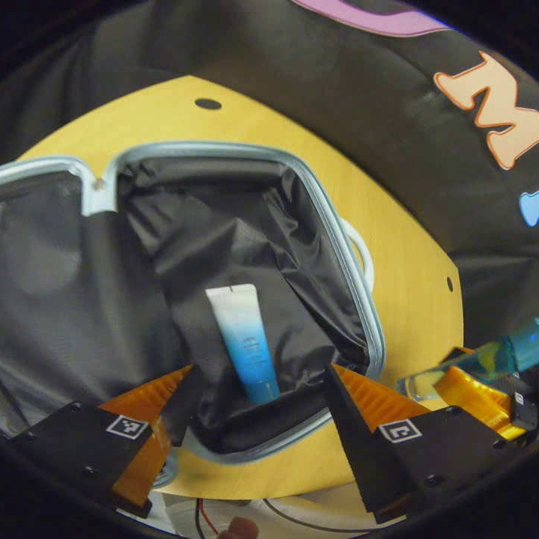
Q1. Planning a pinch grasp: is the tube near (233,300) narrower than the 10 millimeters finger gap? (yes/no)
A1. No.

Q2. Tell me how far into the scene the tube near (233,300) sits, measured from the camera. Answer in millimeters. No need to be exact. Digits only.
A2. 217

